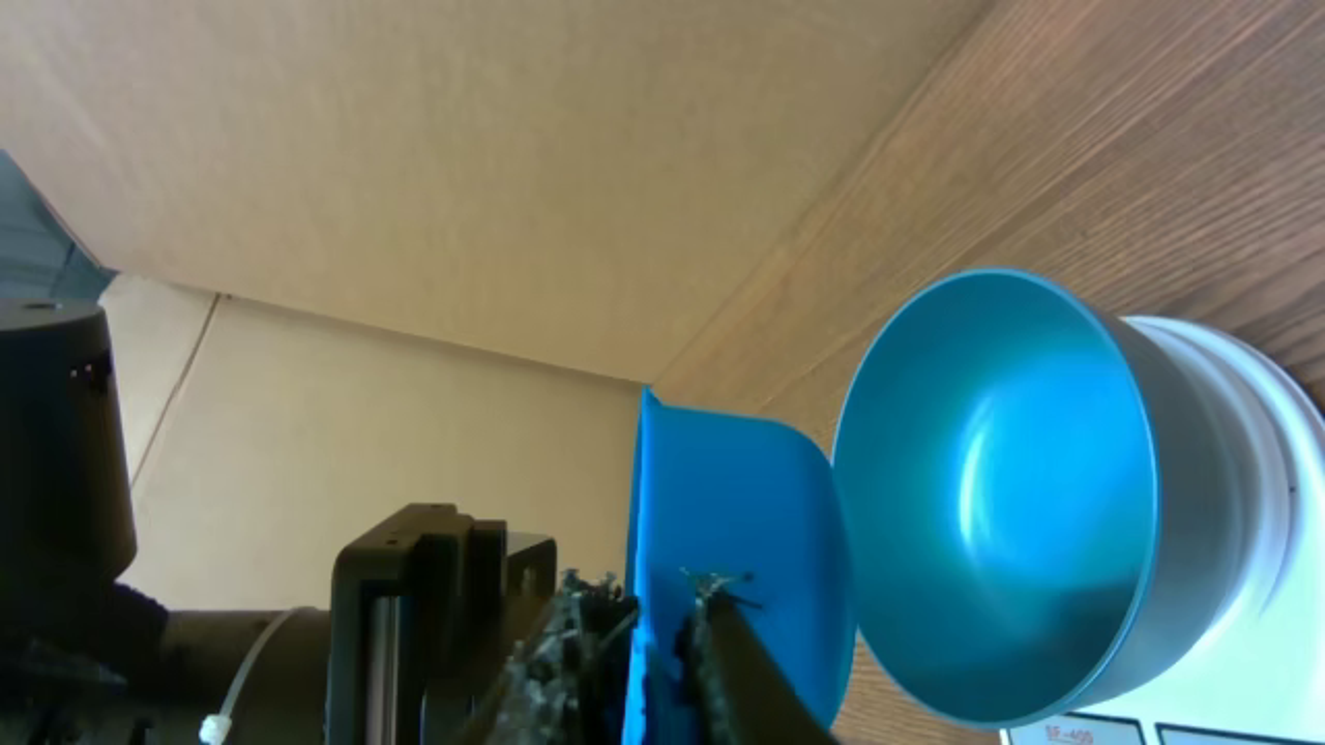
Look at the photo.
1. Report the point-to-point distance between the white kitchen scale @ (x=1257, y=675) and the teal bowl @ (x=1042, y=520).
83 mm
